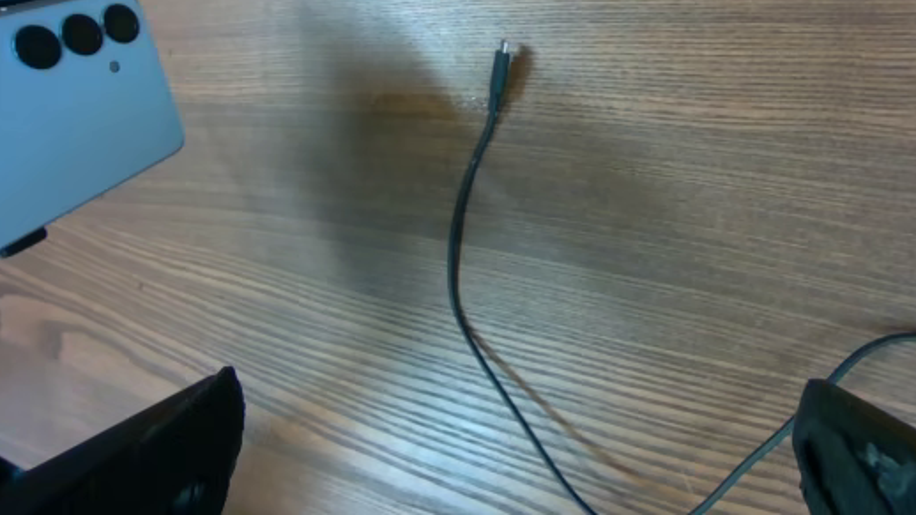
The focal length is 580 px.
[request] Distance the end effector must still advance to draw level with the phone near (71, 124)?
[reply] 4.8 inches from the fingertips.
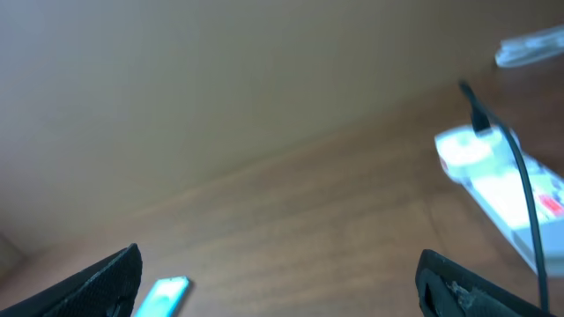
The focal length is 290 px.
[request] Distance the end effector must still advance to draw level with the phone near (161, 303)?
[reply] 7.7 inches from the fingertips.
